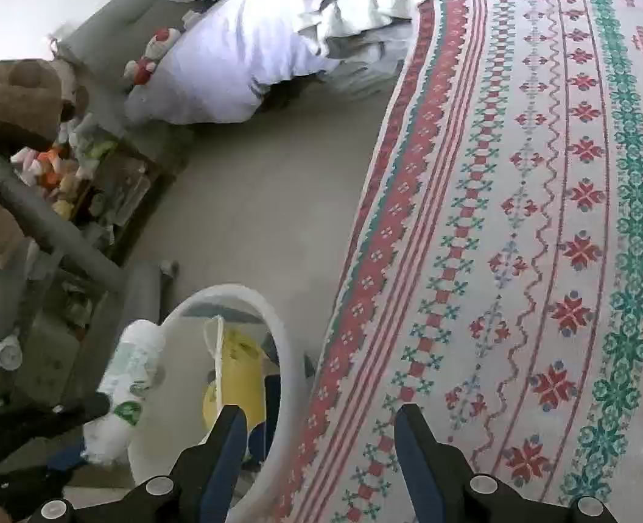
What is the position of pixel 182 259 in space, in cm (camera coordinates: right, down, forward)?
(-40.6, -1.4, 105.6)

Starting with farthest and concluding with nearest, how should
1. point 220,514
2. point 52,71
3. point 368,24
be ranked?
point 52,71 → point 368,24 → point 220,514

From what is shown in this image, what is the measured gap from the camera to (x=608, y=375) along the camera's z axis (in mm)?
97

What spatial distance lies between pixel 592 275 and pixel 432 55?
202 mm

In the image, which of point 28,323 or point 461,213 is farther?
point 28,323

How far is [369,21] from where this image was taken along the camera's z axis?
0.33 metres

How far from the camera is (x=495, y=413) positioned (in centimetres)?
11.6

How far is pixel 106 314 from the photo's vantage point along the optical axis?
3.366 ft

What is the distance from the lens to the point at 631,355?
0.310ft

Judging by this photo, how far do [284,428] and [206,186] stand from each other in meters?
1.16

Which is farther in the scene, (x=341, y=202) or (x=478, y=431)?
(x=341, y=202)

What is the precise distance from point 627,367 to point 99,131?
1.67 m

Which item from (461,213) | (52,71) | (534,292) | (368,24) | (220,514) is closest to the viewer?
(220,514)

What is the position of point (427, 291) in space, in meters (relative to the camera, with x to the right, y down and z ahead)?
(0.046, 0.012, 0.159)

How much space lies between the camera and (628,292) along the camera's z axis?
0.10 m

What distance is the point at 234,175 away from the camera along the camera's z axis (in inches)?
43.60

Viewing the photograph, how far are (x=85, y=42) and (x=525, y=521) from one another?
1780mm

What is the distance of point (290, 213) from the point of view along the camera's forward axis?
2.652ft

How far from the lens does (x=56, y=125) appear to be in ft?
2.36

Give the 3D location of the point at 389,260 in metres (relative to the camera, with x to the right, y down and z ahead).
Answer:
(0.033, -0.001, 0.179)

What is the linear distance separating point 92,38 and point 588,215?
1731mm

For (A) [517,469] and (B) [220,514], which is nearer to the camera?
(B) [220,514]

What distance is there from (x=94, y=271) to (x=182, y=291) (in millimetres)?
263
